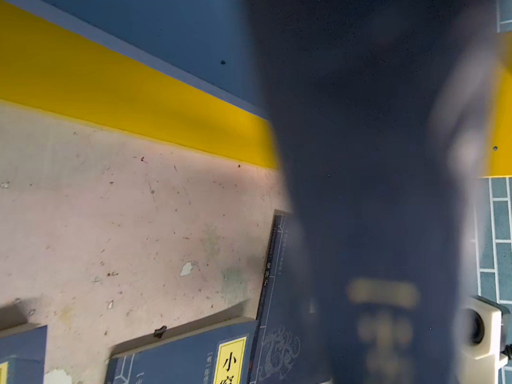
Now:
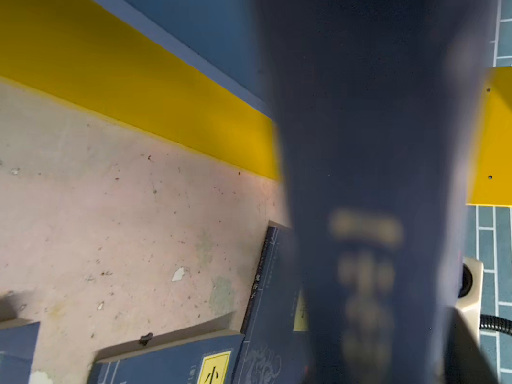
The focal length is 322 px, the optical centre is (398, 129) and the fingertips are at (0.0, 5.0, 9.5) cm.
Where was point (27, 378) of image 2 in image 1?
[42, 378]
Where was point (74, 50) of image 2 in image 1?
[48, 61]
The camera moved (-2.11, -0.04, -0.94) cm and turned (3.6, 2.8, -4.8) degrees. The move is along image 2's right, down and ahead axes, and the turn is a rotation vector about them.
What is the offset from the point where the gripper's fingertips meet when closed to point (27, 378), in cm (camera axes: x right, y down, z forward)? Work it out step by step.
Match in image 1: (42, 378)
Lens distortion: small
Corrected for the turn = (42, 378) rotated by (-3.6, -2.8, 4.8) degrees = (-39, 393)
Shift in x = -39 - 27 = -66 px
Pixels from centre = -39 - 398 = -437 px
Depth = (focal length * move right - pixels from centre * move ahead) / shift = (322 * (-2.11) - (-437) * (-0.94)) / (-66) = (-679.42 - 410.78) / (-66) = -1090.2 / (-66) = 16.5 cm
Right of the camera ≈ -19.2 cm
Down from the camera ≈ 12.0 cm
Offset = (right, down, depth) - fingertips = (-19.2, 12.0, 16.5) - (0.0, 5.0, 9.5) = (-19.2, 7.0, 7.0) cm
Between the fingers? no
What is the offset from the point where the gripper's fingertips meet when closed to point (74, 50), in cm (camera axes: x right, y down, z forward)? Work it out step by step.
Match in image 1: (48, 61)
Lens distortion: small
Corrected for the turn = (48, 61) rotated by (-3.6, -2.8, 4.8) degrees = (24, 48)
Shift in x = 24 - 74 = -50 px
Pixels from centre = 24 - 398 = -374 px
Depth = (focal length * move right - pixels from centre * move ahead) / shift = (322 * (-2.11) - (-374) * (-0.94)) / (-50) = (-679.42 - 351.56) / (-50) = -1030.98 / (-50) = 20.6 cm
Right of the camera ≈ -20.7 cm
Down from the camera ≈ -4.8 cm
Offset = (right, down, depth) - fingertips = (-20.7, -4.8, 20.6) - (0.0, 5.0, 9.5) = (-20.7, -9.8, 11.1) cm
Between the fingers? no
